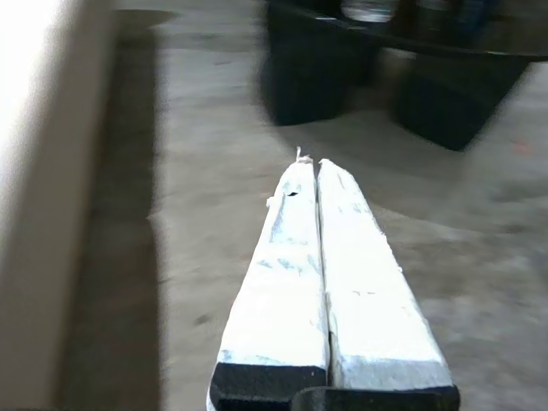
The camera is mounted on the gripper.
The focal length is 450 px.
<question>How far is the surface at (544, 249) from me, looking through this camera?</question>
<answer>The surface at (544, 249) sits about 99.8 centimeters away.</answer>
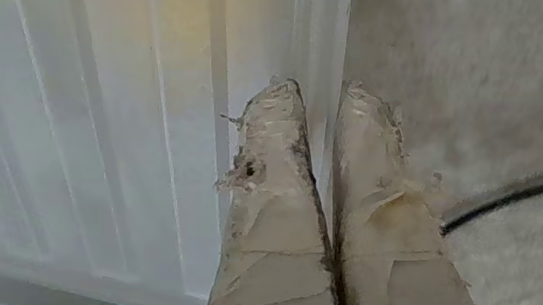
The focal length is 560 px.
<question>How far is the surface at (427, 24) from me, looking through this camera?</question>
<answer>The surface at (427, 24) sits about 22.8 centimeters away.</answer>
